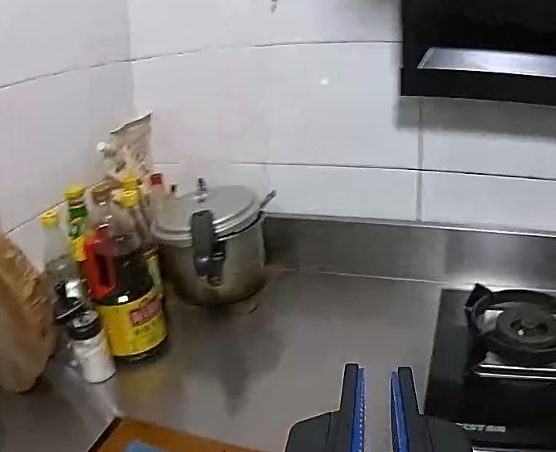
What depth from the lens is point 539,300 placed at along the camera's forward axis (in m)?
0.764

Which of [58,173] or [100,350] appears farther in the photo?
[58,173]

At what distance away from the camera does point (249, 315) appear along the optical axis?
92.6 cm

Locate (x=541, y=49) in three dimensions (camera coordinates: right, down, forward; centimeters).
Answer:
(43.1, -30.9, 71.5)

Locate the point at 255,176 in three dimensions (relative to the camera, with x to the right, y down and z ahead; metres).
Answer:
(-0.051, -0.106, 1.077)

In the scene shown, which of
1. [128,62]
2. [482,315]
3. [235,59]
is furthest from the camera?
[128,62]

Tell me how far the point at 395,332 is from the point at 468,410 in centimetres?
23.0

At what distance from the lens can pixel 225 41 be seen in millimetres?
990

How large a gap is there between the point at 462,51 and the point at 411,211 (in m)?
0.341

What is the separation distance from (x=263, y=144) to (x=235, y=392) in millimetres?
530

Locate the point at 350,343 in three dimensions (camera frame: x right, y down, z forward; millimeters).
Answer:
(120, 198, 813)

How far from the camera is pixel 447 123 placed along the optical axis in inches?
34.85

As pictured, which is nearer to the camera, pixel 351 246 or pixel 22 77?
pixel 22 77

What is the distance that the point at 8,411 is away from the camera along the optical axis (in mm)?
701

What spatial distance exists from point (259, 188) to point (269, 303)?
262mm

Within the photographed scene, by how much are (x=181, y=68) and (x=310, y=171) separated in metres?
0.371

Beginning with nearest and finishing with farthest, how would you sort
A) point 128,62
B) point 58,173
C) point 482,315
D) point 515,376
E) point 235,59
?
point 515,376 < point 482,315 < point 58,173 < point 235,59 < point 128,62

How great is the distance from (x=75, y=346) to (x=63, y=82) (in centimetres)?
50.7

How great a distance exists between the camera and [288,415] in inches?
26.17

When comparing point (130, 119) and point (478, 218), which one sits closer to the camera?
point (478, 218)

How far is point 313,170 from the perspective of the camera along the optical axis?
1022 mm

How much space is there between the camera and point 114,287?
2.550 ft

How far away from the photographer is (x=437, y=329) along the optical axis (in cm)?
82.4
